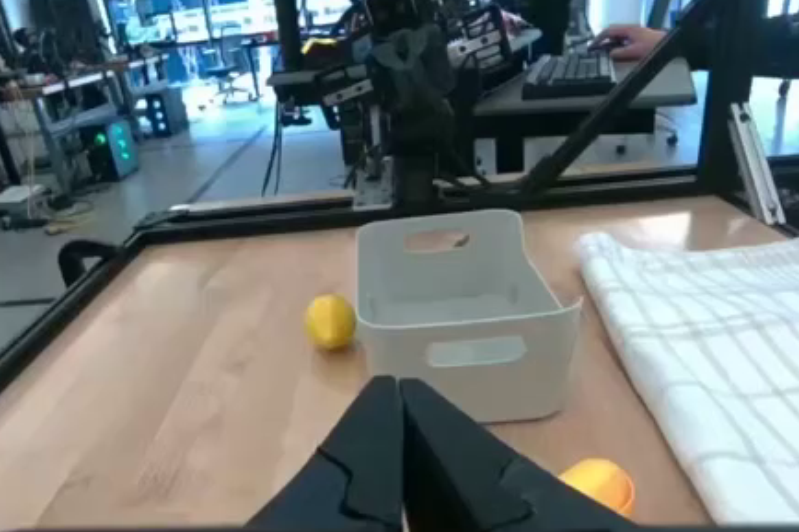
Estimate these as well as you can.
**Find the left/right offset of the lemon located at [330, 319] relative to the tips of the gripper. I need it in inches.**
left by 1.0 inches

**Ignoring left-right and up-down, how far ahead of the fingers along the tool axis is the lemon located at [330, 319]? I need it in inches.**
13.6 inches

